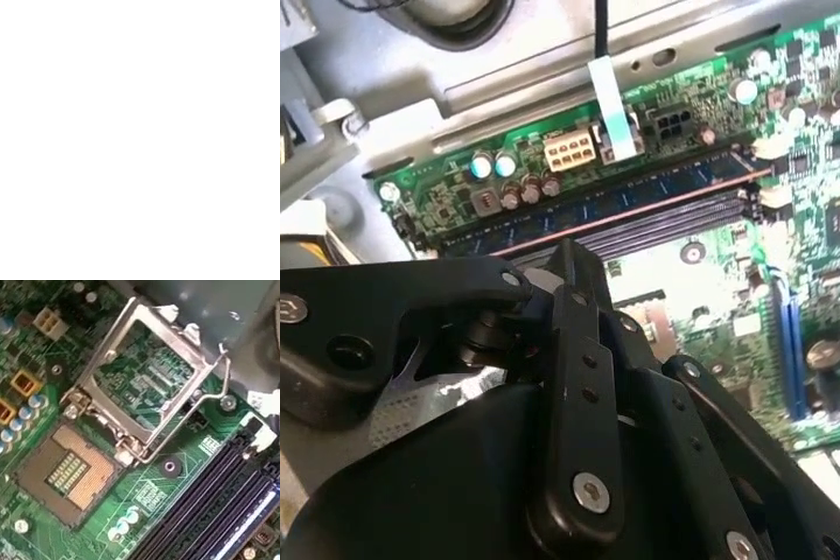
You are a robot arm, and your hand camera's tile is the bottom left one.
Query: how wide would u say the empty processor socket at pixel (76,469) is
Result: 1.6 inches
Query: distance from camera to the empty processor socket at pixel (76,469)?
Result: 8.4 inches
